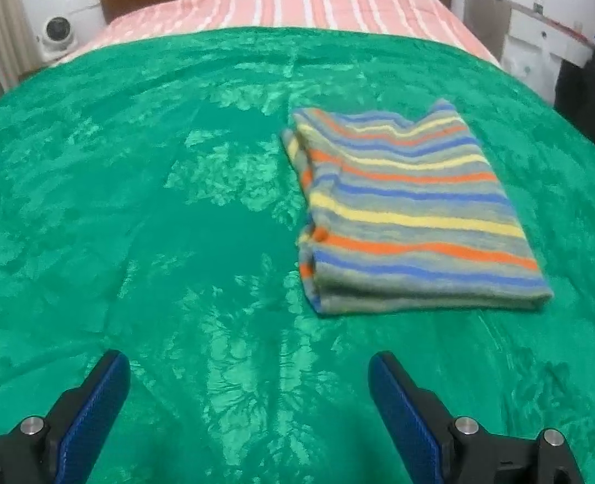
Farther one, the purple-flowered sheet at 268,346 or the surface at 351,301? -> no purple-flowered sheet in this image
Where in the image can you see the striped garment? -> 411,207
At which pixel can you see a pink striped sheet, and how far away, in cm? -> 306,5, 108 centimetres
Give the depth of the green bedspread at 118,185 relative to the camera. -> around 26 centimetres
